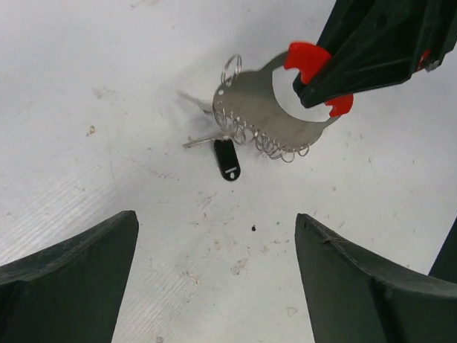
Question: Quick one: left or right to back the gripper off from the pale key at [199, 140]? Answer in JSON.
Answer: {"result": "right"}

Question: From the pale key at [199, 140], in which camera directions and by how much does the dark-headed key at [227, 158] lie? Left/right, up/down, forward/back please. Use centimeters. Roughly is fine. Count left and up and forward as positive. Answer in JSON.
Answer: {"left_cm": -3, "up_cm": -2, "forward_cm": 0}

